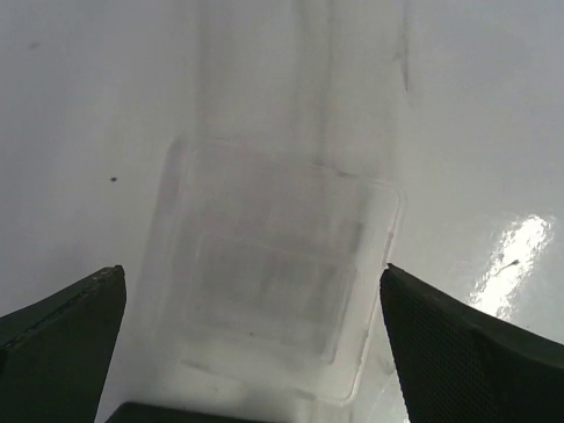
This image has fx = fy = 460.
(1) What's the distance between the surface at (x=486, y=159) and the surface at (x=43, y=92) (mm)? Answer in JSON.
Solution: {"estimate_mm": 190}
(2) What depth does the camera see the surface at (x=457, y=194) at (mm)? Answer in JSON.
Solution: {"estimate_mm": 190}
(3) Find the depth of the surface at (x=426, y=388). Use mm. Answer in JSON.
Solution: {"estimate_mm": 111}
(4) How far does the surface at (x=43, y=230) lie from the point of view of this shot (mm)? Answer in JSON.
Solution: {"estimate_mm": 195}
